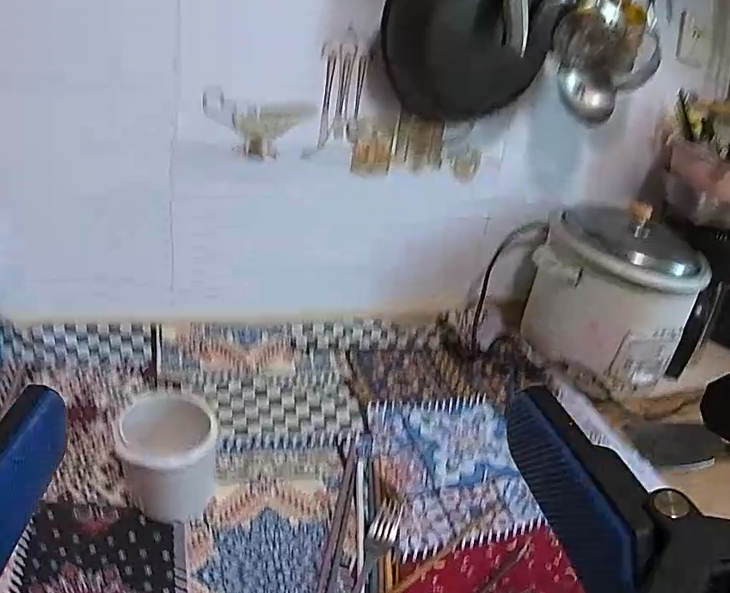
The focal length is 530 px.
Measured from the camera, the surface at [152, 110] is 52 cm away.
From where the picture was taken, the surface at [490, 22] is about 52 cm away.
The scene depth at the fork located at [377, 534] is 46 cm.
Of the surface at [334, 433] and the white cup located at [168, 453], the more distant from the viewpoint is the surface at [334, 433].
